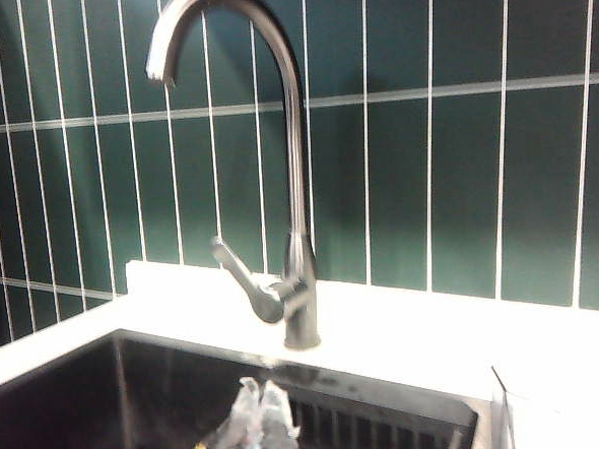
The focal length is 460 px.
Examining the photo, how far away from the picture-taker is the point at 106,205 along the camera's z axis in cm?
78.8

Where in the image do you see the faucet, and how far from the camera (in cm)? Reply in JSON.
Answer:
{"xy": [295, 180], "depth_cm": 52.3}

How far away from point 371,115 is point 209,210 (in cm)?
28.1

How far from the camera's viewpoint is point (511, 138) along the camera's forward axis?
49.2cm

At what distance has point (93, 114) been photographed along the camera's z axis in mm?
766

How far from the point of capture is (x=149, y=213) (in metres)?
0.746

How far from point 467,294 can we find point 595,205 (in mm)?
162

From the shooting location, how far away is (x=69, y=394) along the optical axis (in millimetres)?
549

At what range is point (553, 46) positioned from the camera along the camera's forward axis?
1.510 ft

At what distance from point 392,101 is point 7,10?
72.4 cm

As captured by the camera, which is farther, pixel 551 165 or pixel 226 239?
pixel 226 239

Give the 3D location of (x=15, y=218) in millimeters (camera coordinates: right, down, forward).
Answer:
(-550, -11, 904)

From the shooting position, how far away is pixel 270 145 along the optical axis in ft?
2.050

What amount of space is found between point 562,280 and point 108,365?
0.548 meters

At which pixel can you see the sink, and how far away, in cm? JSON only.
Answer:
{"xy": [126, 405], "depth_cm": 60.8}

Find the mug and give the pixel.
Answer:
[503,415]

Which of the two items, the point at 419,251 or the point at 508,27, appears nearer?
the point at 508,27

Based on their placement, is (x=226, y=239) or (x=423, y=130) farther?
(x=226, y=239)

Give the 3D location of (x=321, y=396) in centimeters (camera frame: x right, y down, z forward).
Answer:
(2.1, 16.8, 45.3)

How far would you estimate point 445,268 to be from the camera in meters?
0.548
